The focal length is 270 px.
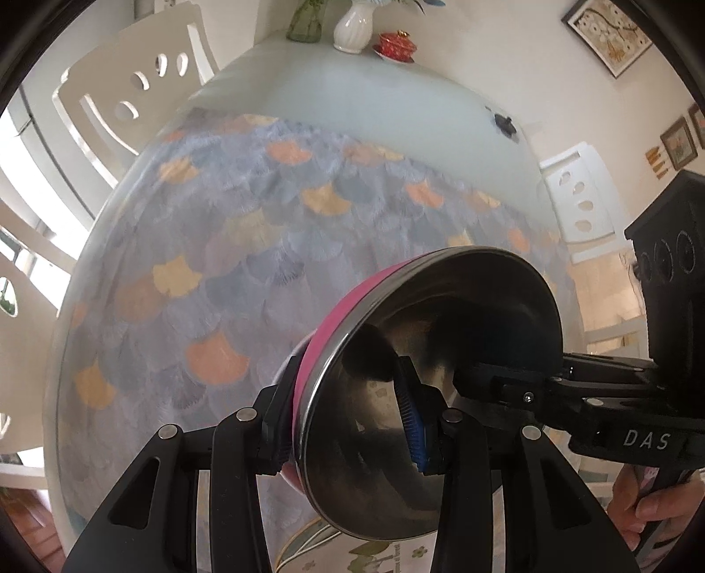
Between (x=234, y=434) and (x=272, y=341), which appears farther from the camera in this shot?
(x=272, y=341)

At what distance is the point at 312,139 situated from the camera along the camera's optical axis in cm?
31.9

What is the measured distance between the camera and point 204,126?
282 mm

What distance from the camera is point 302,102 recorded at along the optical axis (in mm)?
344

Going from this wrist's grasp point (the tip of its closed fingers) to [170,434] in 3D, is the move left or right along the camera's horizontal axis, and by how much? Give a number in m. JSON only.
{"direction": "left", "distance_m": 0.055}

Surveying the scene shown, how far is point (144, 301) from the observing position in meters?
0.20

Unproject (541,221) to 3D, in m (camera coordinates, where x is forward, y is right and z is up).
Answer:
(0.429, 0.383, 0.146)

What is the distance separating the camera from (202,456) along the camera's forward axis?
6.2 centimetres

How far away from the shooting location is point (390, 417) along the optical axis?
0.435ft

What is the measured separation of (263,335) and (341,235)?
5.09 inches

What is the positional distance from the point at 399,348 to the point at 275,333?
0.13 m

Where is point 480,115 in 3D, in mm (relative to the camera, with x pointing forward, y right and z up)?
(520, 334, 456)

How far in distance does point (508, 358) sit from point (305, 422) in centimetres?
11.4

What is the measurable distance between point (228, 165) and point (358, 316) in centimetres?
28.6

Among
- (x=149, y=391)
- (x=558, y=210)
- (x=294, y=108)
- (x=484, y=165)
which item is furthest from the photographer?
(x=558, y=210)

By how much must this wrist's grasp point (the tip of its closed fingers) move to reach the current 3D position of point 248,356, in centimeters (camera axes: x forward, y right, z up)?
(8.7, -8.6, -1.8)

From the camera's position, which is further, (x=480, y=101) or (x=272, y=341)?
(x=480, y=101)

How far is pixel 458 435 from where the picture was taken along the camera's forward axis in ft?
0.22

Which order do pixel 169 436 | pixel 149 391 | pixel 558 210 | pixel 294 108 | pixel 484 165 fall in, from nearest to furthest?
pixel 169 436
pixel 149 391
pixel 294 108
pixel 484 165
pixel 558 210

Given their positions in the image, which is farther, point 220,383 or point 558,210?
point 558,210

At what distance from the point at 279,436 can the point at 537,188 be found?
26.40 inches

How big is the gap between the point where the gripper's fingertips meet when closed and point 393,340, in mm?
25

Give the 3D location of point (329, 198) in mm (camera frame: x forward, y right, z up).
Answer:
(293, -22, 108)

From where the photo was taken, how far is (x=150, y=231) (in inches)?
8.74

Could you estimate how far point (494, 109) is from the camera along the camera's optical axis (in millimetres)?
574

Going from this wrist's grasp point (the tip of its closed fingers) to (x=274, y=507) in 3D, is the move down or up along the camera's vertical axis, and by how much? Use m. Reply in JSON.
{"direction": "down", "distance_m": 0.152}

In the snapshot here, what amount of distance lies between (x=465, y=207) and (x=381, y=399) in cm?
32.7
